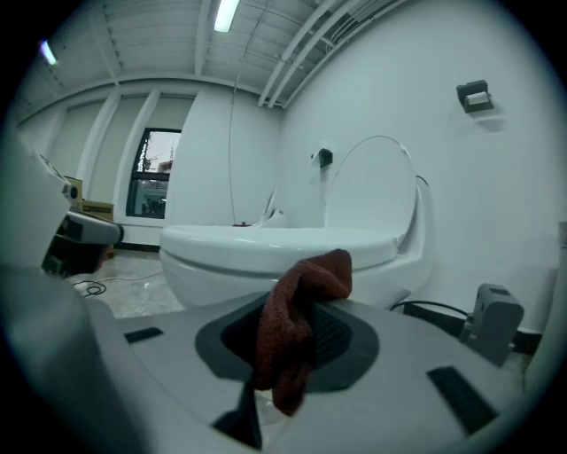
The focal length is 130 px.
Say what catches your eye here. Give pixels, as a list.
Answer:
- dark red cloth [297,333]

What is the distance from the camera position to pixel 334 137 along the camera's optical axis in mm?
1000

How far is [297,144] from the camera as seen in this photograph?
155.0cm

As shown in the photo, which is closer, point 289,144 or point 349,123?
point 349,123

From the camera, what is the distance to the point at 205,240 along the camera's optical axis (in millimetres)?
123

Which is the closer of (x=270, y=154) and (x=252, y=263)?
(x=252, y=263)

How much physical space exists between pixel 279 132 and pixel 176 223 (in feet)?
6.911

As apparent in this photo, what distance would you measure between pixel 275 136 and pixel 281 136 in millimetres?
105

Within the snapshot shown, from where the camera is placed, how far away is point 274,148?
6.548 ft

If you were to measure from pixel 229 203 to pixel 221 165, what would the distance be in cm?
55.1

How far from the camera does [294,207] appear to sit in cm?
153.9

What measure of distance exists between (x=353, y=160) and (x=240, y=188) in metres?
1.603

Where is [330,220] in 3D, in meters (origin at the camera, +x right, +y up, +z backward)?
(0.167, 0.022, -0.529)

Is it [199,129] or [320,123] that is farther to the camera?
[199,129]

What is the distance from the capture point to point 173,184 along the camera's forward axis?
53.84 inches

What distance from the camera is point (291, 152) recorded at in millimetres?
1684

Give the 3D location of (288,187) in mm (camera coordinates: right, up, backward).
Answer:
(-5, 498, -1700)

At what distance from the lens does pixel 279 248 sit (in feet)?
0.384
